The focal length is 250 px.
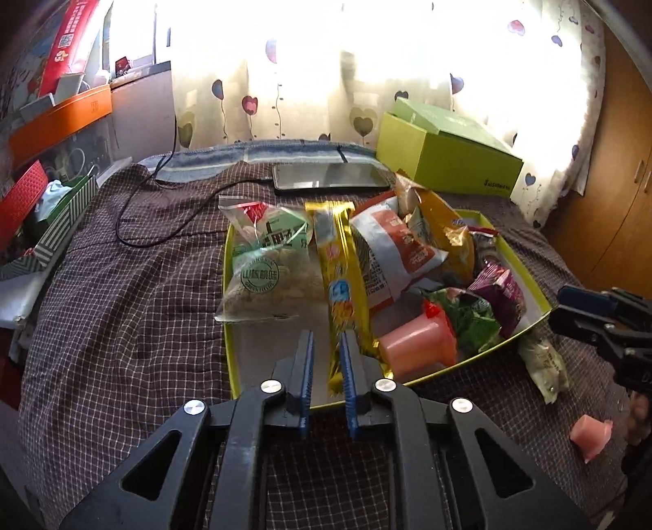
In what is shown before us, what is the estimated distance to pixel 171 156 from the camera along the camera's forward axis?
34.4cm

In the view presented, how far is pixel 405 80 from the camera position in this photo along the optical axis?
42.9 cm

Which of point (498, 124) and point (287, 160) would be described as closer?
point (287, 160)

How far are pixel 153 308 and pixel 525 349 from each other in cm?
31.5

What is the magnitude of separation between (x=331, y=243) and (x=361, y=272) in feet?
0.088

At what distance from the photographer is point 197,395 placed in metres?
0.130

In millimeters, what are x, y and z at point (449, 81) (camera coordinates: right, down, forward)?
(314, -482, 430)

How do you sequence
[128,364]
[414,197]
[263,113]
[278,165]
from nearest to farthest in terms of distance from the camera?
[128,364]
[414,197]
[278,165]
[263,113]

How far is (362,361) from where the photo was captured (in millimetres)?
94

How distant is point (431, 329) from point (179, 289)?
189 millimetres

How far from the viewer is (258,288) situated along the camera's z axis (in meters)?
0.139

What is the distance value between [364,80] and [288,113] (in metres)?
0.203

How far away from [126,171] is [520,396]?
545mm

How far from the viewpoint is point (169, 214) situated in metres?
0.245

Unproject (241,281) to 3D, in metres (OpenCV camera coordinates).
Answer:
(-0.047, 0.005, 0.136)

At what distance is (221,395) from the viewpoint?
0.134m

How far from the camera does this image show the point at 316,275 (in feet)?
0.516

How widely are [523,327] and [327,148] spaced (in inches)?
16.07

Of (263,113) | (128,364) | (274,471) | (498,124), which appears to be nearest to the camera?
(274,471)

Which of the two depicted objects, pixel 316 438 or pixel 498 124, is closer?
pixel 316 438

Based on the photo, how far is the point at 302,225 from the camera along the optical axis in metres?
0.162

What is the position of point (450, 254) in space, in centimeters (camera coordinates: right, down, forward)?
(9.7, -1.5, 17.6)

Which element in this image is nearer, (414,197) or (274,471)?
(274,471)
